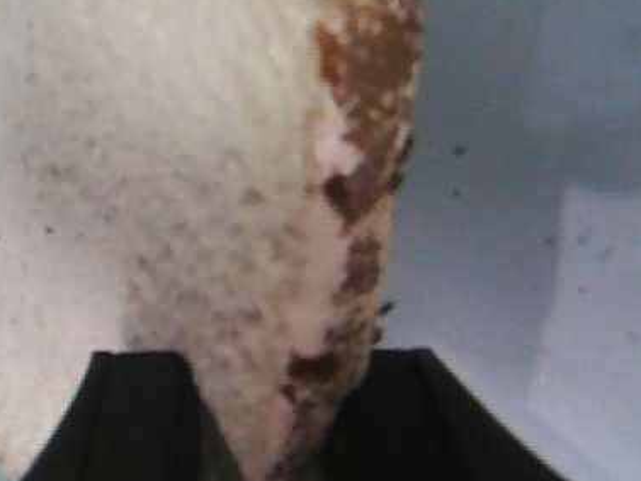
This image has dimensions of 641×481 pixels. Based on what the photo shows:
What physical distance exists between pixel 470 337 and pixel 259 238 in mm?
47

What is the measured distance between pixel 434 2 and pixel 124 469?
7.5cm

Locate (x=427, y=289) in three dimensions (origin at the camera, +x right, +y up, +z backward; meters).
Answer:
(0.016, -0.008, -0.131)

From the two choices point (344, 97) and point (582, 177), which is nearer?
point (344, 97)

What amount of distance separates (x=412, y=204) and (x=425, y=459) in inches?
1.79

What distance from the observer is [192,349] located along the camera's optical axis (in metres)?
0.105

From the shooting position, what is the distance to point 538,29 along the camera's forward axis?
112mm

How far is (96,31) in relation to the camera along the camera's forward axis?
0.104 metres

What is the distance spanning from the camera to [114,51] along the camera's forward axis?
0.103m

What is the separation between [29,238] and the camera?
0.126m

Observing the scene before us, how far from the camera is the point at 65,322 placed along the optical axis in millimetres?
125

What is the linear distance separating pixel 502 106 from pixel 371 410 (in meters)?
0.047

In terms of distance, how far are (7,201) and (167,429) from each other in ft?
0.179

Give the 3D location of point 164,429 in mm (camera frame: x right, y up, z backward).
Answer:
(-17, -21, -92)

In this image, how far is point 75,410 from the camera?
95 mm

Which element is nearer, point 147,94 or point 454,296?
point 147,94

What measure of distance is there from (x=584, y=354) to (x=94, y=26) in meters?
0.080

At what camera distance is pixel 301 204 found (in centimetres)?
9.1

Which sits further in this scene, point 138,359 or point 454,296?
point 454,296

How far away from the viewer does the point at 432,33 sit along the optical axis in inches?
4.70

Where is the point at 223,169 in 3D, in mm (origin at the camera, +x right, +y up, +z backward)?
(-11, 8, -97)
